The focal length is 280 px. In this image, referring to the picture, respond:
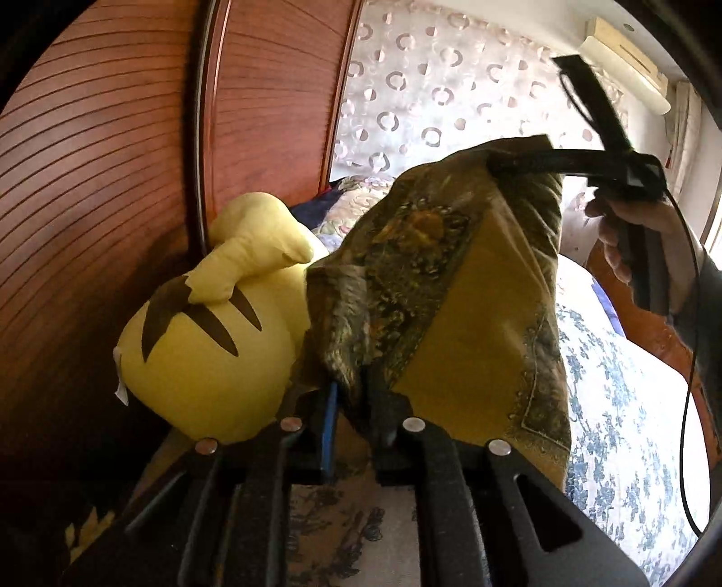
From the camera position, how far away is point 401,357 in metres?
0.143

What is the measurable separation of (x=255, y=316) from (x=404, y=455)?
286 millimetres

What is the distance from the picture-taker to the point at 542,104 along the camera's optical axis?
1.182 meters

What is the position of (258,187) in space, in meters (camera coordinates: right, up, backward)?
(-0.242, 0.297, -0.639)

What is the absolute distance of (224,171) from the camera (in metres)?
0.484

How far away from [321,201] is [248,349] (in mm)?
769

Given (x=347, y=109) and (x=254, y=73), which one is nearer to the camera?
(x=254, y=73)

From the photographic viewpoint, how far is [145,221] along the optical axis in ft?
1.169

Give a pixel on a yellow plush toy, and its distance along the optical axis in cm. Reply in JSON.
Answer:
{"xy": [212, 343], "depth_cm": 25.6}

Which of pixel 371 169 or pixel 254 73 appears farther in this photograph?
pixel 371 169

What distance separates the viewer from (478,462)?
2.54 inches

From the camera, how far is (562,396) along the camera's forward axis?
0.353ft

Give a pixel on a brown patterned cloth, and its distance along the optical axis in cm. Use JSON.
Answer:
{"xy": [451, 280], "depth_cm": 16.8}

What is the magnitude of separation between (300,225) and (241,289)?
126 millimetres

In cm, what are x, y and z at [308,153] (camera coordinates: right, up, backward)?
(-15.5, 51.5, -84.8)

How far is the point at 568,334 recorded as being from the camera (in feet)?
0.796

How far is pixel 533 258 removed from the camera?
0.543 ft

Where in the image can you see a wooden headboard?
(113, 158)

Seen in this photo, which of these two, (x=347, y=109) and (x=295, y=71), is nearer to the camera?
(x=295, y=71)

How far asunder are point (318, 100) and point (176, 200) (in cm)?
62.0
